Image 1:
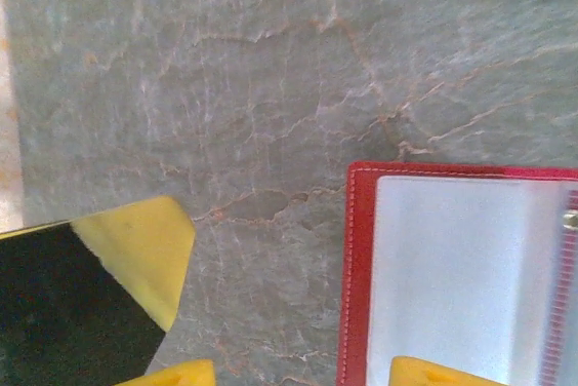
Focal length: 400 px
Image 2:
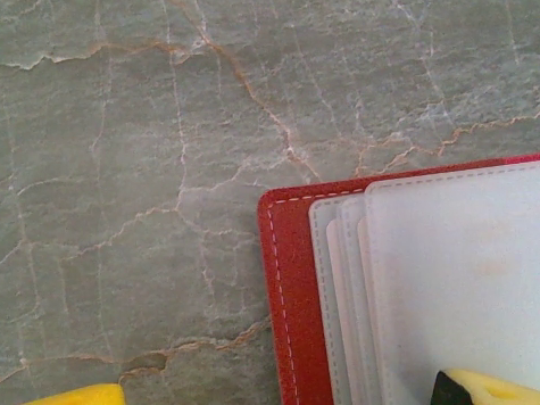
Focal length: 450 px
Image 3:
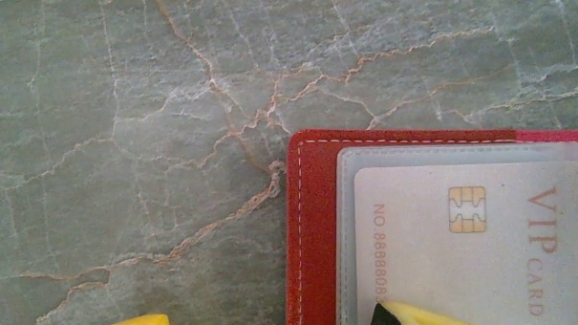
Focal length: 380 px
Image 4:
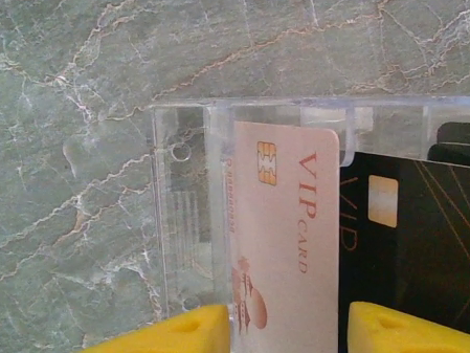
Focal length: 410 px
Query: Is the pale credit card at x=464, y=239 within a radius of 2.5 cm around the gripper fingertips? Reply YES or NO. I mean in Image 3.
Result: NO.
